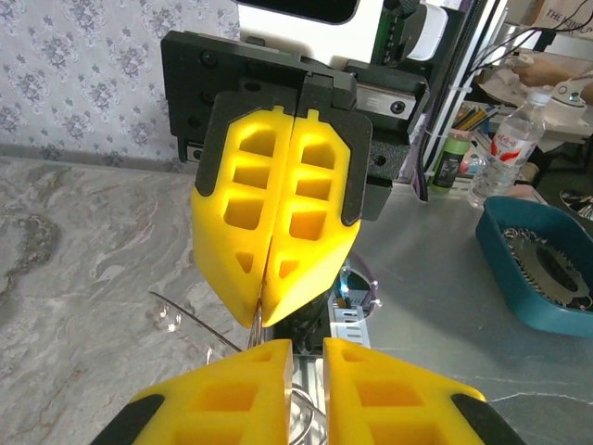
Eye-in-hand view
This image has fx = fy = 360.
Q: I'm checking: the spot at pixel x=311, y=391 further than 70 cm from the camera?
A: no
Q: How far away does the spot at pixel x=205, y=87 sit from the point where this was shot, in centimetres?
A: 13.6 cm
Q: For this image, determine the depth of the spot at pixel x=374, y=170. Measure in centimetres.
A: 16.1 cm
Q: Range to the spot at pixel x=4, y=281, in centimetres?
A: 43.3 cm
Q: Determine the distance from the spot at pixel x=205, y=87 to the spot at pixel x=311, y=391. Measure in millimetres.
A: 349 mm
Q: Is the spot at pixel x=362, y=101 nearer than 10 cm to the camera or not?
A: no
